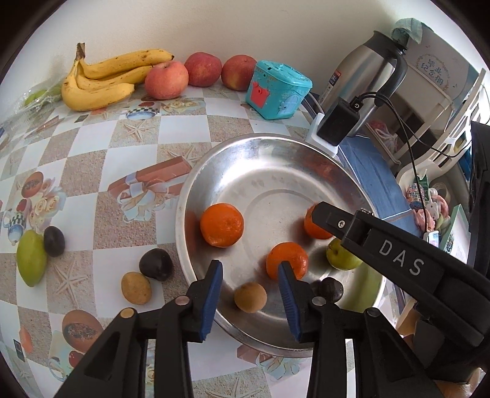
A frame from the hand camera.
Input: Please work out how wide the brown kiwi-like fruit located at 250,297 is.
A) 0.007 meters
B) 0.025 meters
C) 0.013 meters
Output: B) 0.025 meters
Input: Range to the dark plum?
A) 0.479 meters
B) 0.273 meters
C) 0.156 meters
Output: C) 0.156 meters
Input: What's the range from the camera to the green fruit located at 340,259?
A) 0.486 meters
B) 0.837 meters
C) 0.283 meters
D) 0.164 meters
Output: D) 0.164 meters
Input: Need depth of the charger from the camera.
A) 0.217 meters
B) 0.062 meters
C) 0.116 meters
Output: A) 0.217 meters
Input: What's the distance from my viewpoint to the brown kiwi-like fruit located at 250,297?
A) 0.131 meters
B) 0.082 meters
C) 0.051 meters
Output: A) 0.131 meters
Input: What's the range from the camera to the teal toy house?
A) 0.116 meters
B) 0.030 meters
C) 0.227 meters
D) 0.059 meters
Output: C) 0.227 meters
